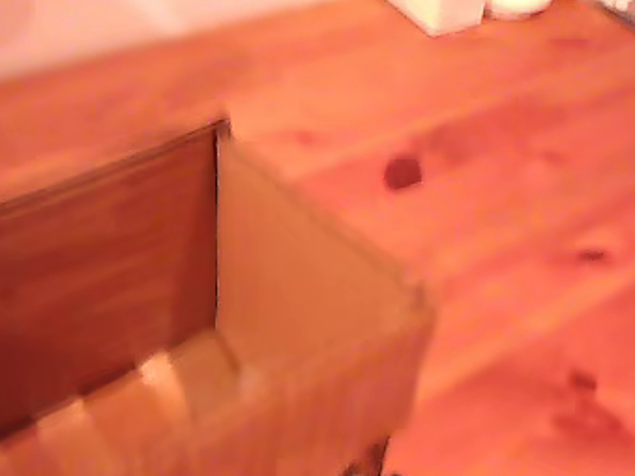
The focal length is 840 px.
the dice tower at 298,368 distance from lens (centimetres) = 23.5
estimated 3D distance, point 40,100 to the dice tower at 298,368 (centimetres) = 42.3
depth to point 79,295 (centimetres) = 30.3
camera depth of point 347,383 (centimetres) = 25.0
camera depth of point 163,90 (centimetres) = 61.5
dist point 514,263 to point 512,68 (centimetres) = 22.8
point 512,68 vs point 514,263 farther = point 512,68
point 510,111 z-depth (centimetres) = 64.2
